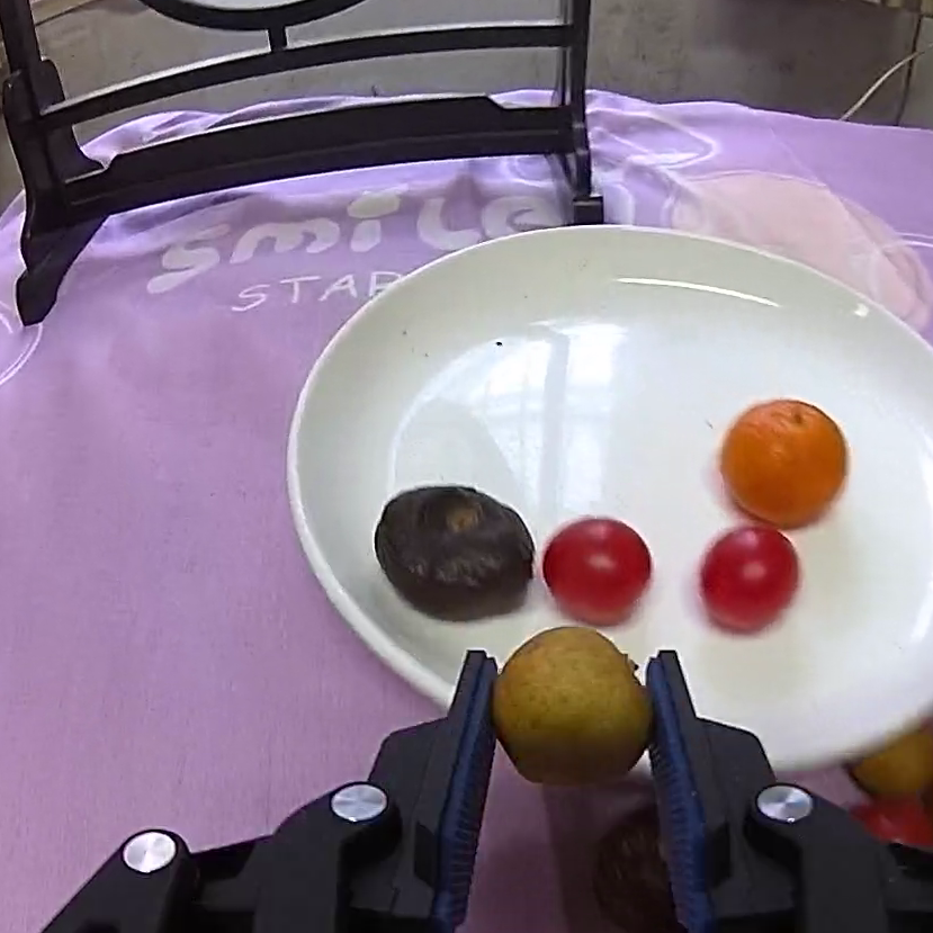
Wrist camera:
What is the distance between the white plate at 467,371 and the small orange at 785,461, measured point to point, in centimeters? 13.4 centimeters.
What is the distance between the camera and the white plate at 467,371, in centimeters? 27.8 centimeters.
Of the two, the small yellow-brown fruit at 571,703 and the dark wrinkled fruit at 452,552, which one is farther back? The dark wrinkled fruit.
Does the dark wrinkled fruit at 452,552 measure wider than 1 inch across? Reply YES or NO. YES.
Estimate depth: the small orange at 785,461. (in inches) 8.4 inches.
